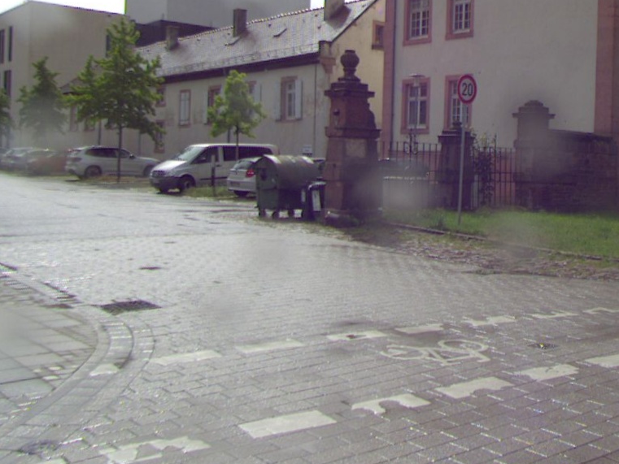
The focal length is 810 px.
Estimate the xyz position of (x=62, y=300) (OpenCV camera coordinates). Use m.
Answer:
(-2.43, 0.64, 8.57)

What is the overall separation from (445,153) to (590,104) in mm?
6947

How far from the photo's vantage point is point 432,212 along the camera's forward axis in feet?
59.4

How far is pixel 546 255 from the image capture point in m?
12.9

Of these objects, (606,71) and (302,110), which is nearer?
(606,71)

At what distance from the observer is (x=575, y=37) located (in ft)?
78.0

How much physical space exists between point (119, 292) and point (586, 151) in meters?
16.4

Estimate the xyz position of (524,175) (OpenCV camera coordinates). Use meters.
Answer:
(5.69, -1.42, 20.85)

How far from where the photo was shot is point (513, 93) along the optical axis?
2594 cm

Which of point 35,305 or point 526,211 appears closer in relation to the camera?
point 35,305

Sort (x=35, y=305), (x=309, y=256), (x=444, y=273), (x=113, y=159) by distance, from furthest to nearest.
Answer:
(x=113, y=159) → (x=309, y=256) → (x=444, y=273) → (x=35, y=305)

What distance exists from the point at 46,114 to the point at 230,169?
24.5 meters

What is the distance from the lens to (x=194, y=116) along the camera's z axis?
148ft

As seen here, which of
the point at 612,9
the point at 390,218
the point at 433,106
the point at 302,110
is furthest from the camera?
the point at 302,110

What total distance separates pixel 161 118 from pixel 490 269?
3910 centimetres

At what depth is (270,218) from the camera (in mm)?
18744

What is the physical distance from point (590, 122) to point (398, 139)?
880 centimetres

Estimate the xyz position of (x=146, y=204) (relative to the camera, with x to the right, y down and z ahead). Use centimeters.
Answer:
(-446, -79, 2338)

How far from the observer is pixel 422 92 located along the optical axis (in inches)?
1258

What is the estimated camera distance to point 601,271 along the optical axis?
11217mm

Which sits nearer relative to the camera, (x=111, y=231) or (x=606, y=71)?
(x=111, y=231)

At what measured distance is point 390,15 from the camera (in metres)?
31.1

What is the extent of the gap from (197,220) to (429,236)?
5.13m
